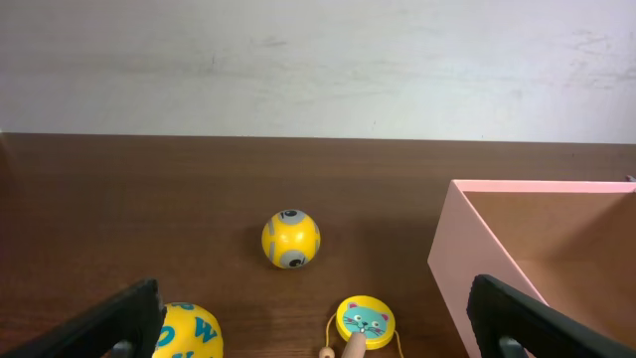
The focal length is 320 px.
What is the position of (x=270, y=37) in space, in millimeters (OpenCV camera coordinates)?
(-80, -236, 533)

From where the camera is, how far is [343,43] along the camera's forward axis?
0.54 m

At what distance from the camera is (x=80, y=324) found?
6.6 cm

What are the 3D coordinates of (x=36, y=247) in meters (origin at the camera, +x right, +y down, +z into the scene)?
(-0.303, 0.072, 0.341)

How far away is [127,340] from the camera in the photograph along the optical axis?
3.16 inches

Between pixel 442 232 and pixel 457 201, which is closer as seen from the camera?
pixel 457 201

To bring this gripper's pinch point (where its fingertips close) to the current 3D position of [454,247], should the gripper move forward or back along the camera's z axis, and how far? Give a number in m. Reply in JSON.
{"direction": "forward", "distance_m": 0.192}

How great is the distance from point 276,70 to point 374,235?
34.1 centimetres

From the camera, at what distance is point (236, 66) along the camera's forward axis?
1.815 feet

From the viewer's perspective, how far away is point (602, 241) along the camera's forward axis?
0.33 metres

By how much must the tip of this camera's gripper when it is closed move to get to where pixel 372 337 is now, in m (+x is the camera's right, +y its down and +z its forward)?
(0.043, 0.093, 0.162)

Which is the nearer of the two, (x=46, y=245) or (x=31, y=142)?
(x=46, y=245)

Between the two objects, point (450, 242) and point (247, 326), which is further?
point (450, 242)

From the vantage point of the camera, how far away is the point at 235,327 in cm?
27.2

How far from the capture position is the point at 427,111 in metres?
0.61

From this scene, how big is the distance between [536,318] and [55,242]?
0.44m

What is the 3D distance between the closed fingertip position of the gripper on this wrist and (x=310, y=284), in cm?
23.0

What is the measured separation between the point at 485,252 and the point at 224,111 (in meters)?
0.49

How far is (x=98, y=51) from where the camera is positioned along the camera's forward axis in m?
0.53

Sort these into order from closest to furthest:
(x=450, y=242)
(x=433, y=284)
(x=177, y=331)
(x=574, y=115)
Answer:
(x=177, y=331)
(x=450, y=242)
(x=433, y=284)
(x=574, y=115)

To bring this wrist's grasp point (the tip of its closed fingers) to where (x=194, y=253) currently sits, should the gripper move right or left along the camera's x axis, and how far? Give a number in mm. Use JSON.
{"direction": "left", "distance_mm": 133}

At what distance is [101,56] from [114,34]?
0.149 ft

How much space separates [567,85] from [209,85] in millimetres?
661

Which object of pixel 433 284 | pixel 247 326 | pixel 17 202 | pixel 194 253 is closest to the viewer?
pixel 247 326

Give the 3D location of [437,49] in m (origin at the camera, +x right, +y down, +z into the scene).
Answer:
(0.205, -0.226, 0.555)

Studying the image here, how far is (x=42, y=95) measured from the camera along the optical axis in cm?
55.8

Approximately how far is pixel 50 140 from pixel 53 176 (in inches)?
5.84
